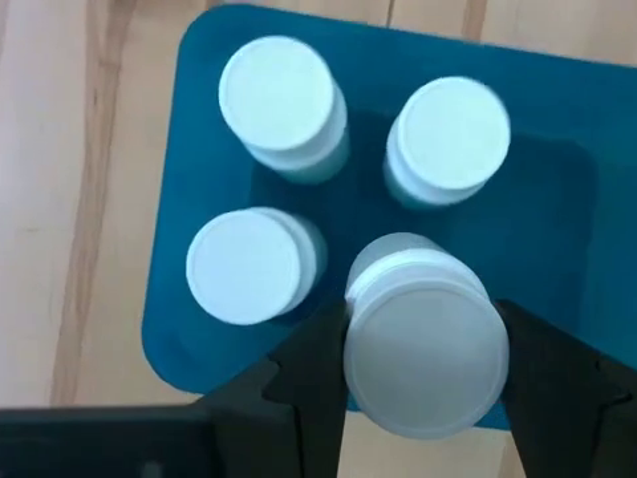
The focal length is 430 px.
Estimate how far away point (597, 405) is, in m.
0.061
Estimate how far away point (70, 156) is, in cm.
20.5
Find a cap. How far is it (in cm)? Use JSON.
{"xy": [243, 266], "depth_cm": 13.3}
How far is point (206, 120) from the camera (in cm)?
14.9
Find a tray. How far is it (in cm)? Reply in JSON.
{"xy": [583, 234], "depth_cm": 20.9}
